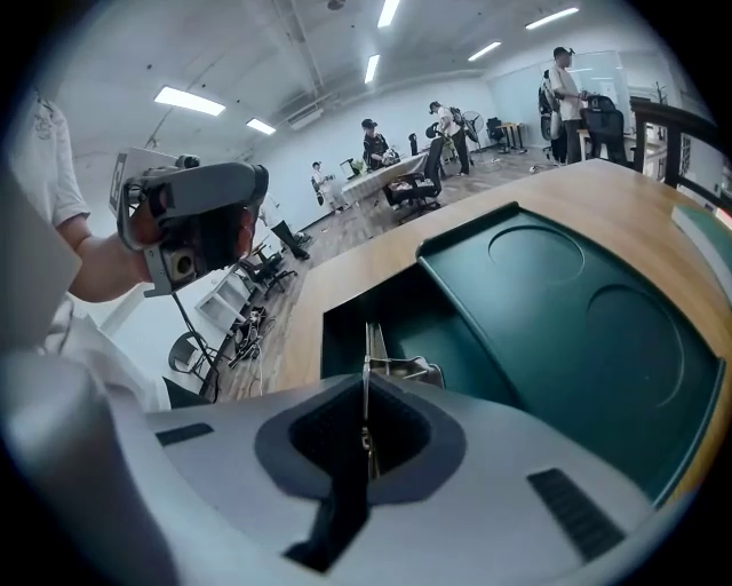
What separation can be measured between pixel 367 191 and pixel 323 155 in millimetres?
3698

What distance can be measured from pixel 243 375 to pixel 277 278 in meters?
1.60

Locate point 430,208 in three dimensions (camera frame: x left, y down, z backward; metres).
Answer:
(-0.902, -1.144, -2.175)

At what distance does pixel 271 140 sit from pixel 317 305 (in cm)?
629.9

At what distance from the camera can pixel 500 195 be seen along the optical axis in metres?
0.32

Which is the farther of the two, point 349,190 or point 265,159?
point 265,159

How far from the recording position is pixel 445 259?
0.15m

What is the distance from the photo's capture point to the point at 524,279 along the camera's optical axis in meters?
0.10

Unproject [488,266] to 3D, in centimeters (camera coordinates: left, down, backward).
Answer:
(-10.4, -2.2, -12.7)

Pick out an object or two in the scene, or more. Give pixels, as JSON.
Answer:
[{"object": "clipper", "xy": [374, 353]}, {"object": "box", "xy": [550, 308]}]

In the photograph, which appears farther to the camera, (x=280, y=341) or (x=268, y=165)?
(x=268, y=165)

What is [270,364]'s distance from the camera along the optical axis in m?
1.50

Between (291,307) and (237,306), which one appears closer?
(291,307)

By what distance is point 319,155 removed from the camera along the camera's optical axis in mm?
4206

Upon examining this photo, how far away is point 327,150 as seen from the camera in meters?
4.14

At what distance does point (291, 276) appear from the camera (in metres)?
2.86

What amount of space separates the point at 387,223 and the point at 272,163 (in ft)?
14.94

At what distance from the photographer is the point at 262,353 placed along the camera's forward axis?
1.68m
